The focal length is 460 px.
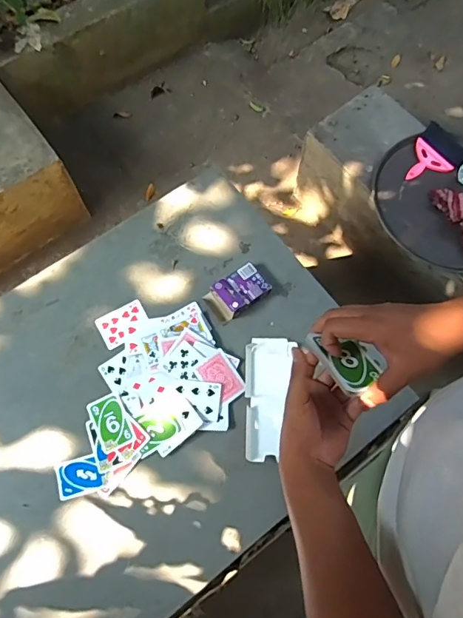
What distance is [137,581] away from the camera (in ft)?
2.341

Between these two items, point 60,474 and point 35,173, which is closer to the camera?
point 60,474

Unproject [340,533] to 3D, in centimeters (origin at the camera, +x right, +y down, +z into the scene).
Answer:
(10.5, 21.6, 45.0)

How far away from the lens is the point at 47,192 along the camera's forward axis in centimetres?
137.4

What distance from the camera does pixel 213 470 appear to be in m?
0.764

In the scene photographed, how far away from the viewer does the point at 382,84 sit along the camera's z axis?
6.427ft

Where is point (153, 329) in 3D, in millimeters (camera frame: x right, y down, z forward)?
(-138, 36, 818)

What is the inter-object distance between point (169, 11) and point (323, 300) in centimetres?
135.9

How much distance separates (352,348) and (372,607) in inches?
9.31

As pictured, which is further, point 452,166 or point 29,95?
point 29,95

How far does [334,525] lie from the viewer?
0.455 m

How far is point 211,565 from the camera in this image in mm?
721

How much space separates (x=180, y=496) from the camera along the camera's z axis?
0.752 m

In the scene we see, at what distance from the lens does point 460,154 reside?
135.9 cm

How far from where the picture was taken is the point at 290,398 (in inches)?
19.53

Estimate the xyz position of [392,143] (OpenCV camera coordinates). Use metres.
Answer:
(0.487, -0.502, 1.367)

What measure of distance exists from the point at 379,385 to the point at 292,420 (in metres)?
0.099

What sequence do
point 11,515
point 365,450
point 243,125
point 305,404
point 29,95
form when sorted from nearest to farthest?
point 305,404
point 11,515
point 365,450
point 29,95
point 243,125

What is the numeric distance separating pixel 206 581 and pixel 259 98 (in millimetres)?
1718

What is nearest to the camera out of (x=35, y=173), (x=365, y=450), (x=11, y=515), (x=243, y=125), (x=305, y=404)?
(x=305, y=404)

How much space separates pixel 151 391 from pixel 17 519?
27.9cm

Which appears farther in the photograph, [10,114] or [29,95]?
[29,95]

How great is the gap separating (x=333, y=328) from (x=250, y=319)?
1.237ft
